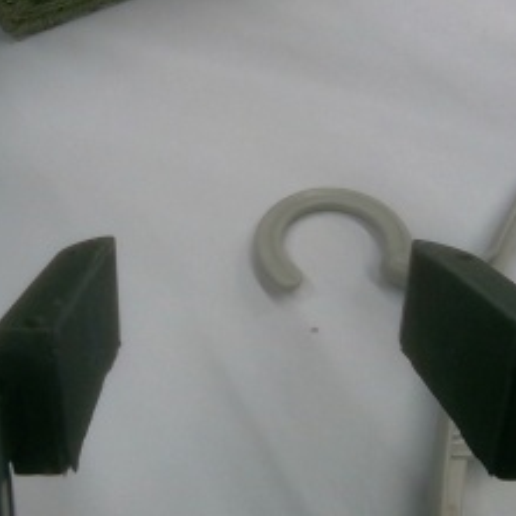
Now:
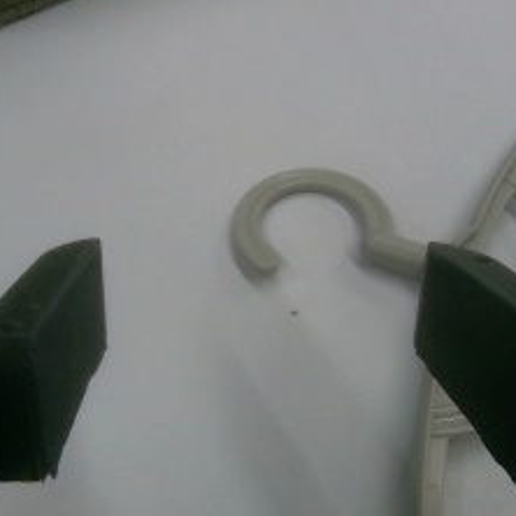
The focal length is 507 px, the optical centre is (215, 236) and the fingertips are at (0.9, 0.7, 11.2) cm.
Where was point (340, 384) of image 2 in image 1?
[359, 403]
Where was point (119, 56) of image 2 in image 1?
[144, 70]
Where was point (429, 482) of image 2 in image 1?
[448, 503]
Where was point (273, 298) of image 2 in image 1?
[293, 315]
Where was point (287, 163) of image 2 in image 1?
[308, 182]
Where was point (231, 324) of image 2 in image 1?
[251, 339]
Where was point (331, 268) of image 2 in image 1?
[351, 287]
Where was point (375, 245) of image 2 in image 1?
[395, 266]
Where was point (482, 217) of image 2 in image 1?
[500, 242]
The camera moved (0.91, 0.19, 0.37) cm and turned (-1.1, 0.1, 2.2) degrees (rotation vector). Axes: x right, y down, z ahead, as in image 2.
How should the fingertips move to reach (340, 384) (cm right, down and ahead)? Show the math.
In image 1: (359, 403)
Lens distortion: small
With the camera's turn undone = (359, 403) rotated by (1.1, -0.1, -2.2) degrees = (363, 387)
Parallax in x = 363 - 340 = 23 px
Pixels from centre = 363 - 215 = 148 px
Depth = (focal length · move right - pixels from centre · move ahead) / parallax = (507 · 0.91 - 148 · 0.37) / 23 = (461.37 - 54.76) / 23 = 406.61 / 23 = 17.7 cm
Right of the camera = (x - centre x) · depth / focal length = (340 - 215) · 17.7 / 507 = 4.4 cm
Down from the camera = (y - centre y) · depth / focal length = (384 - 236) · 17.7 / 507 = 5.2 cm
Offset = (right, down, depth) - fingertips = (4.4, 5.2, 17.7) - (0.9, 0.7, 11.2) = (3.5, 4.5, 6.5) cm
Between the fingers? no
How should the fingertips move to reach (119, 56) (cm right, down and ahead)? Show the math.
In image 1: (144, 70)
Lens distortion: small
With the camera's turn undone = (144, 70) rotated by (1.1, -0.1, -2.2) degrees = (136, 62)
Parallax in x = 136 - 119 = 17 px
Pixels from centre = 136 - 215 = -79 px
Depth = (focal length · move right - pixels from centre · move ahead) / parallax = (507 · 0.91 - (-79) · 0.37) / 17 = (461.37 - (-29.23)) / 17 = 490.6 / 17 = 28.9 cm
Right of the camera = (x - centre x) · depth / focal length = (119 - 215) · 28.9 / 507 = -5.5 cm
Down from the camera = (y - centre y) · depth / focal length = (56 - 236) · 28.9 / 507 = -10.3 cm
Offset = (right, down, depth) - fingertips = (-5.5, -10.3, 28.9) - (0.9, 0.7, 11.2) = (-6.4, -11.0, 17.7) cm
Between the fingers? no
